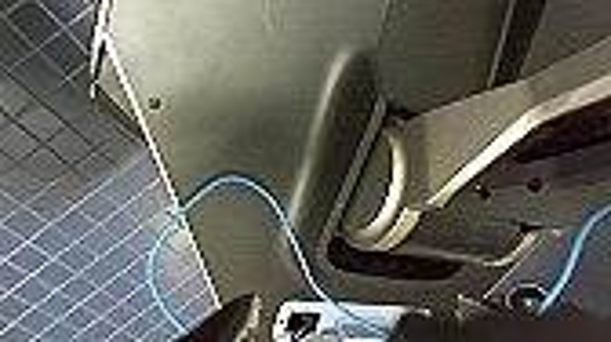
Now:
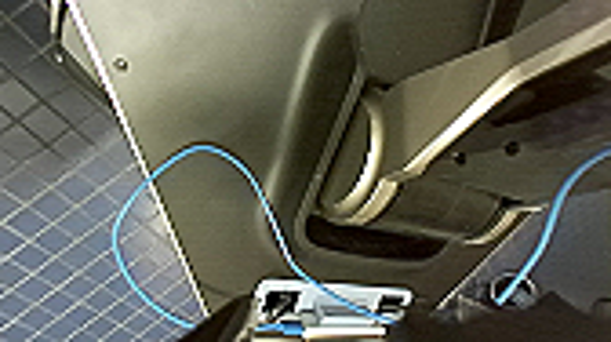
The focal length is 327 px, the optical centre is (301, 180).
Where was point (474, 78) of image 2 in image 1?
[496, 116]
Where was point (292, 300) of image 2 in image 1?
[314, 321]
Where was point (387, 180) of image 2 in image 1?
[409, 210]
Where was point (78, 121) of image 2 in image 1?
[100, 143]
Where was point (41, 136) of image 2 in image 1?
[66, 158]
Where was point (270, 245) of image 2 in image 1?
[293, 267]
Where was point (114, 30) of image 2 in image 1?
[148, 72]
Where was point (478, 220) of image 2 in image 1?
[498, 243]
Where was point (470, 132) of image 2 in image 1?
[493, 167]
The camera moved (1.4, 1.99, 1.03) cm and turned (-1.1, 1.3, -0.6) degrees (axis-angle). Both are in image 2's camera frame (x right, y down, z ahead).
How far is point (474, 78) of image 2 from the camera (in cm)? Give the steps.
Same point in image 1: (496, 116)
Lens distortion: small
Without the rotation = (496, 116) rotated by (1.1, -1.3, 0.6) degrees = (487, 112)
Parallax in y = 112 − 78 = 34 px
Pixels from centre = 112 − 180 = -68 px
Depth = (focal length × move down − pixels from centre × move ahead) / parallax = (327 × 1.99 − (-68) × 1.03) / 34 = (650.73 − (-70.04)) / 34 = 720.77 / 34 = 21.2 cm
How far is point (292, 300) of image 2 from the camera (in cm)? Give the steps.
Same point in image 1: (314, 321)
Lens distortion: small
Without the rotation = (314, 321) rotated by (1.1, -1.3, 0.6) degrees = (305, 314)
Parallax in y = 314 − 300 = 14 px
Pixels from centre = 314 − 180 = 134 px
Depth = (focal length × move down − pixels from centre × move ahead) / parallax = (327 × 1.99 − 134 × 1.03) / 14 = (650.73 − 138.02) / 14 = 512.71 / 14 = 36.6 cm
